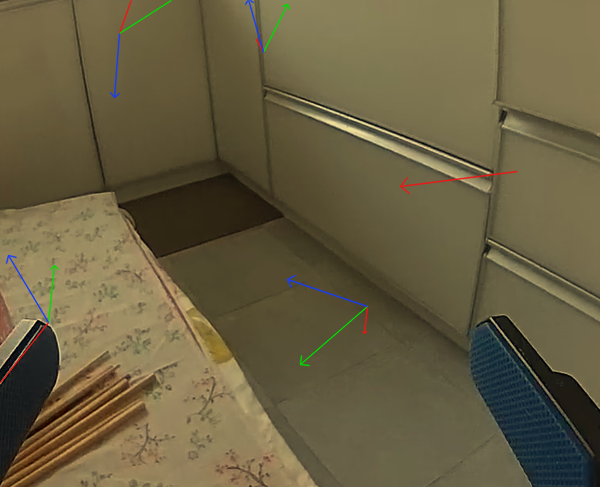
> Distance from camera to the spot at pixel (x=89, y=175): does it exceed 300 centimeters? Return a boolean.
false
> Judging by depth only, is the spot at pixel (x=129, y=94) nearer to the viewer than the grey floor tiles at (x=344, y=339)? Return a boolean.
false
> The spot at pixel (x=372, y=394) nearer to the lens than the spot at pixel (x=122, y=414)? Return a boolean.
false
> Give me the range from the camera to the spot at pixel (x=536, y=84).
55.8 centimeters
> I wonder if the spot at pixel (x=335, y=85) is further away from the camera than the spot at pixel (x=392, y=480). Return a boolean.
true
